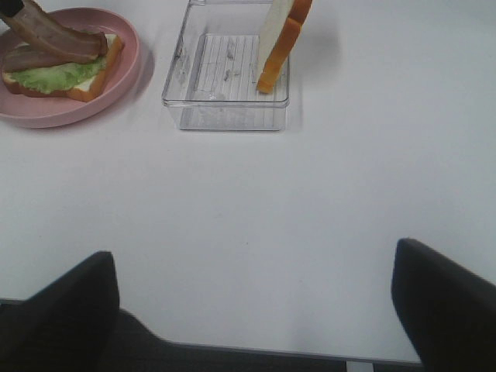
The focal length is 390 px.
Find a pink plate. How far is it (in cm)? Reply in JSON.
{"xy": [29, 112], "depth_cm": 45.4}
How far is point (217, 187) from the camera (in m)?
0.38
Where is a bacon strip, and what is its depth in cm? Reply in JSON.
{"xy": [71, 46], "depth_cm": 45.7}
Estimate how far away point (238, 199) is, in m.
0.38
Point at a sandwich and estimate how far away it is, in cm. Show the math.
Location: (60, 61)
Endpoints: (33, 96), (62, 26)
Apparent size = √((62 - 33)² + (96 - 26)²) = 76 px
True size ≈ 8.9 cm
Distance = focal length × true size / apparent size = 390 × 8.9 / 76 = 45.7 cm
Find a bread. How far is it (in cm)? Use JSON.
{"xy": [287, 15], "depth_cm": 37.7}
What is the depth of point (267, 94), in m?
0.45
